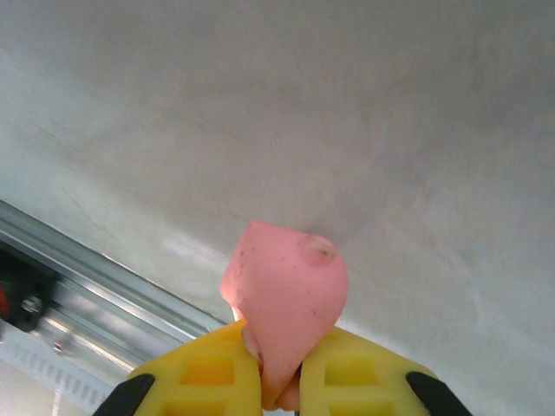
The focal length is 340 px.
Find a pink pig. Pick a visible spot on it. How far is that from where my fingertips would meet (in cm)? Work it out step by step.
Where the fingertips would meet: at (278, 337), depth ≈ 9.3 cm
Pink pig: at (284, 282), depth ≈ 6.5 cm
Ahead = object depth - fingertip depth = 6.5 - 9.3 = -2.8 cm
Right of the fingertips ≈ 0.1 cm
Down from the fingertips ≈ -2.1 cm
Total distance = √(ahead² + right² + down²) = √((-2.8)² + 0.1² + (-2.1)²) = 3.5 cm
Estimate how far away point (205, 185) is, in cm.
29.8
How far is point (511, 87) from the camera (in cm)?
24.5
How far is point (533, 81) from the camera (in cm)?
24.2
